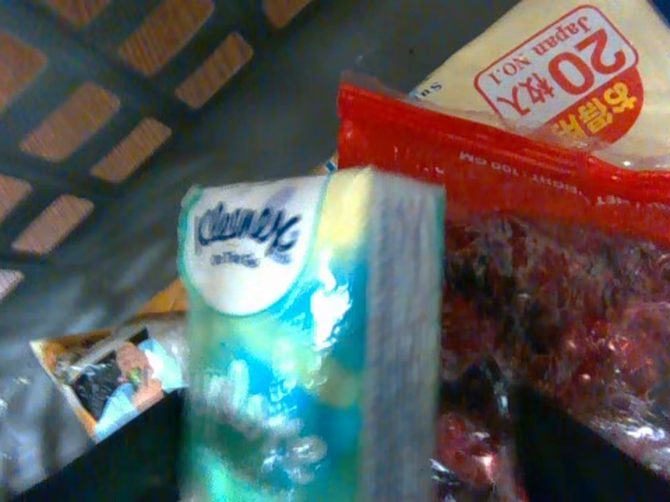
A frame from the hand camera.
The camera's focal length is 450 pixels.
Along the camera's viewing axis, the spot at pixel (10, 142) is 0.117 meters out.
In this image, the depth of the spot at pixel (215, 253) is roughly 0.077 meters.
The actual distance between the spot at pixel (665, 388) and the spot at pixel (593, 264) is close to 0.028 meters.
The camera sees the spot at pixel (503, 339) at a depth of 0.092 meters.
